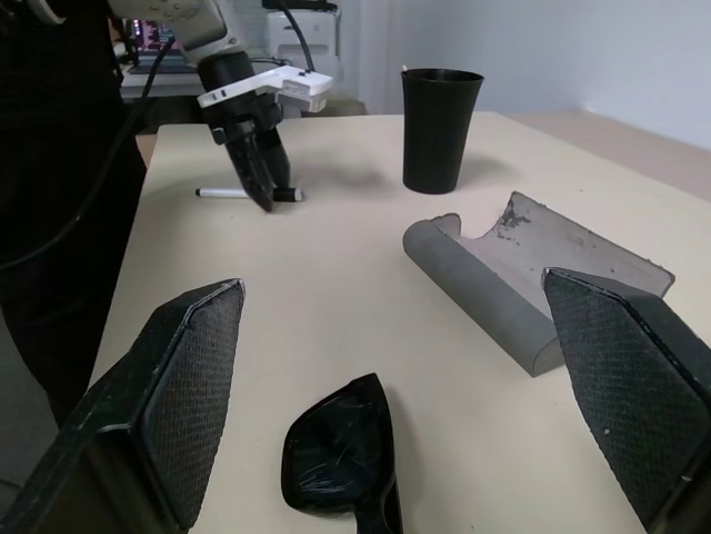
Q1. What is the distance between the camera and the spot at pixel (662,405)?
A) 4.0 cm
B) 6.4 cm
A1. B

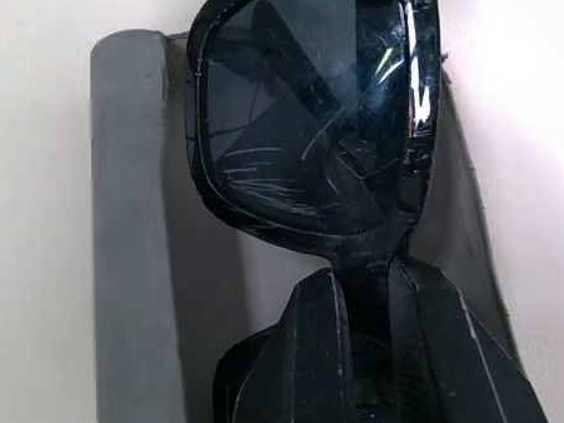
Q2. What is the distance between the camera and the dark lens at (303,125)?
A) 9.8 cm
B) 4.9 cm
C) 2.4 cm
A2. A

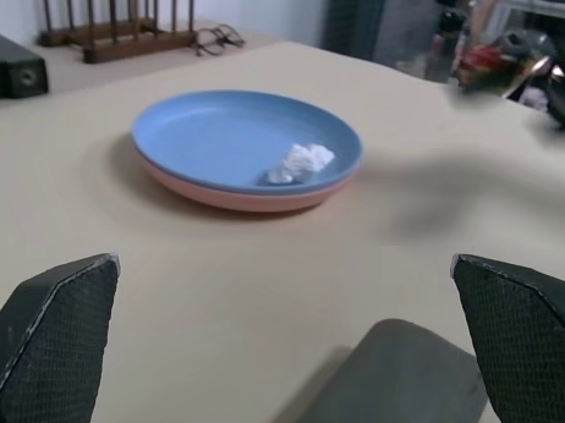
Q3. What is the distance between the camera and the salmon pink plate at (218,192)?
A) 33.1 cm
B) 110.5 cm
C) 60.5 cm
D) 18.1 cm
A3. A

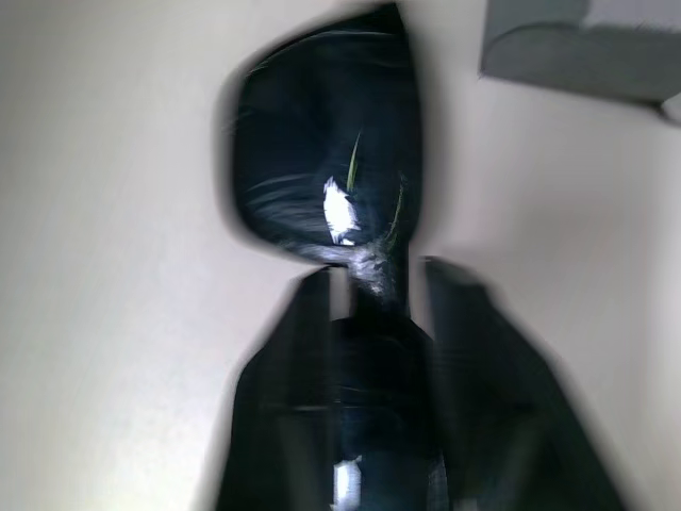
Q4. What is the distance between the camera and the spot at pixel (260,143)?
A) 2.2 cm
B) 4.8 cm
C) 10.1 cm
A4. C

